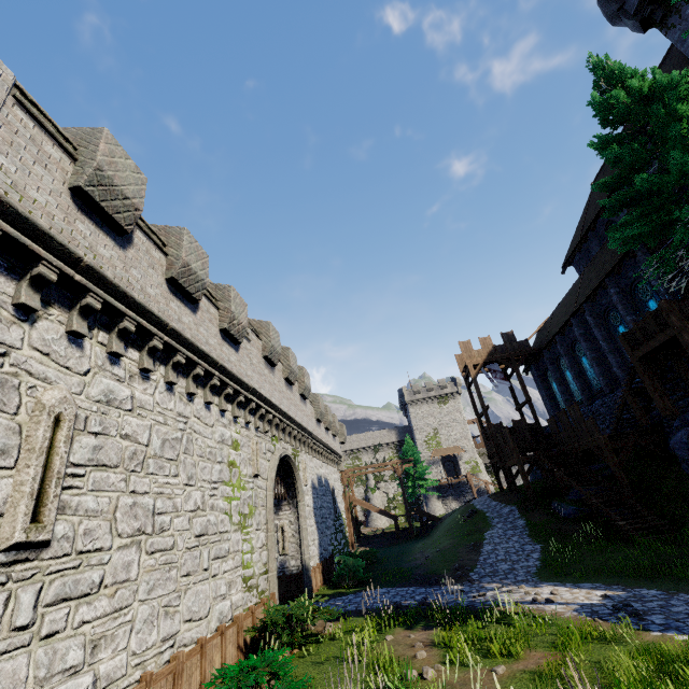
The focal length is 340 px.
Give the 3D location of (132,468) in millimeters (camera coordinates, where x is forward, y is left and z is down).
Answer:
(7570, 4649, 2732)

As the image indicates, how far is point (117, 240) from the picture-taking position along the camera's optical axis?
7.86 m

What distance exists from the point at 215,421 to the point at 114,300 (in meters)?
5.47

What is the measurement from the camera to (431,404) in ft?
212

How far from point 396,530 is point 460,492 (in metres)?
26.6

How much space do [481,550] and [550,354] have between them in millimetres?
19540

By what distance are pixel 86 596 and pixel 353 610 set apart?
34.5 feet

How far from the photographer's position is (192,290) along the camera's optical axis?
10.2 meters

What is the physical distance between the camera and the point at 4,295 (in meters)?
5.63

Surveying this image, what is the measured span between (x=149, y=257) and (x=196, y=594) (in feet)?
28.6

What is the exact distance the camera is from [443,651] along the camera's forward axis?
27.5 feet

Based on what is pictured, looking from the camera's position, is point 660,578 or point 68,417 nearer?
point 68,417

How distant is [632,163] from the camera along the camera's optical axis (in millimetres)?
13297

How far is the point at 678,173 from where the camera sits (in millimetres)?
12016

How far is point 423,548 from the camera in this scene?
2511 cm

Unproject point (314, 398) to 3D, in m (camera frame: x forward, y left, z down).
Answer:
(25.22, 2.17, 3.98)

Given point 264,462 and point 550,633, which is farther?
point 264,462

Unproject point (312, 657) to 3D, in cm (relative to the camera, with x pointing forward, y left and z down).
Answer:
(938, 86, 851)

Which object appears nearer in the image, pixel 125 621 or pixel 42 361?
pixel 42 361

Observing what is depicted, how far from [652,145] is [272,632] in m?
21.4

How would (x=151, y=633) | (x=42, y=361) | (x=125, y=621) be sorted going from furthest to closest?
1. (x=151, y=633)
2. (x=125, y=621)
3. (x=42, y=361)

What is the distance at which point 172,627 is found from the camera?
7.77 meters

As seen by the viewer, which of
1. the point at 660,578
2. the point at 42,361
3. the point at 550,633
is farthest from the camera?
the point at 660,578
